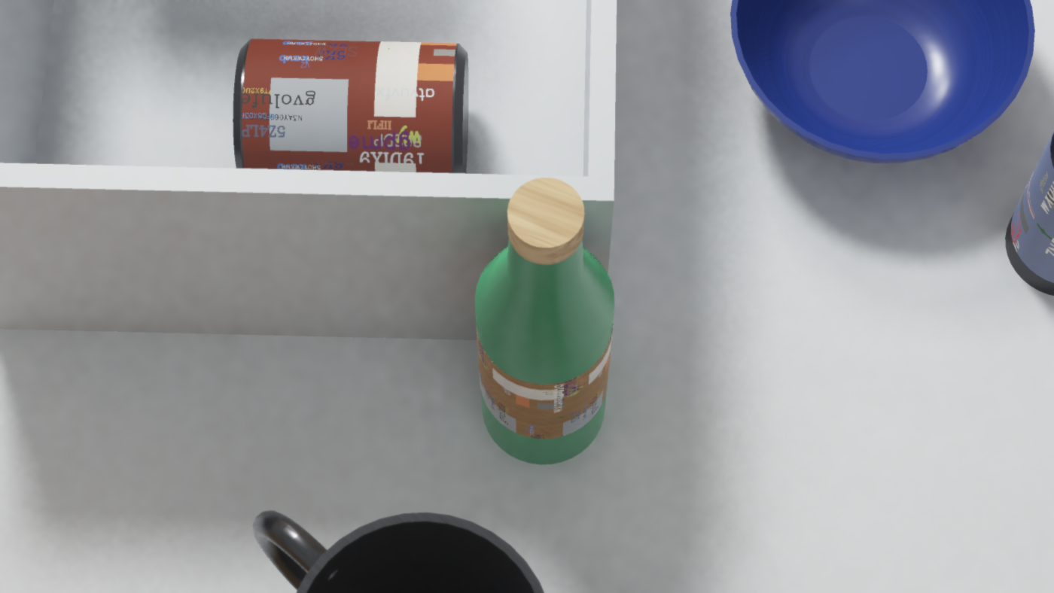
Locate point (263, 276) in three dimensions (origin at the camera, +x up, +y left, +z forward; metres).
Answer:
(0.009, 0.121, 1.023)

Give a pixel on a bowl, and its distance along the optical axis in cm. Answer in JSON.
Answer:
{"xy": [884, 70], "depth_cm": 114.3}

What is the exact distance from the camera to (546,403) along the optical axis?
98.6 cm

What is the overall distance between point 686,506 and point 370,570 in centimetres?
32.2

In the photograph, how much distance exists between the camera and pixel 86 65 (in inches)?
45.15

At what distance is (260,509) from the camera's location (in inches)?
41.77

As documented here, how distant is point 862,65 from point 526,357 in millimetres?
306

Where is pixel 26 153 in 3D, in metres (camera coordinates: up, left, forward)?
(0.071, 0.250, 1.109)

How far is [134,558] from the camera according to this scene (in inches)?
41.43

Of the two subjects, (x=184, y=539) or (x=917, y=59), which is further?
(x=917, y=59)

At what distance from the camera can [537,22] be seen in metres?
1.155

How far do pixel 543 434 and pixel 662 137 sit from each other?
191mm

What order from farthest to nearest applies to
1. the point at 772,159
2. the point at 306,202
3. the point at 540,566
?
the point at 772,159
the point at 540,566
the point at 306,202

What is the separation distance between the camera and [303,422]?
3.534ft

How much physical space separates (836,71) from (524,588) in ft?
1.588

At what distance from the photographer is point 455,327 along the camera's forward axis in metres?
1.078

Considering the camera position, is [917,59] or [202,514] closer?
[202,514]

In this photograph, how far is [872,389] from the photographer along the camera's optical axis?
108.3cm
